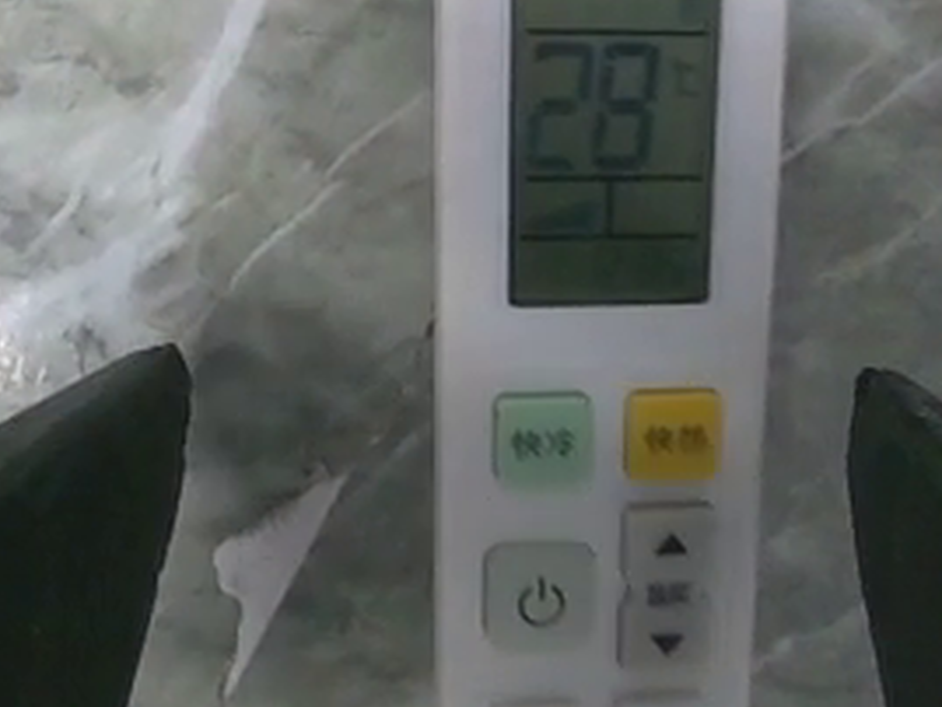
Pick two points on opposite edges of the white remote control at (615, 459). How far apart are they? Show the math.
Actual size: about 3.4 cm
Edges: (438, 456), (757, 463)
Apparent size = sqrt((757 - 438)^2 + (463 - 456)^2) = 319 px
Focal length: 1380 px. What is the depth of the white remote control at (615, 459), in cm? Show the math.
Distance from the camera = focal length * actual size / apparent size = 1380 * 3.4 / 319 = 14.7 cm
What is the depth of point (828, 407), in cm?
17.0
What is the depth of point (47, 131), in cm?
15.1
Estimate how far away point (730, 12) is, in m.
0.138
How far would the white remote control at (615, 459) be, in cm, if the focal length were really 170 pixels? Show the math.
Distance from the camera = focal length * actual size / apparent size = 170 * 3.4 / 319 = 1.8 cm
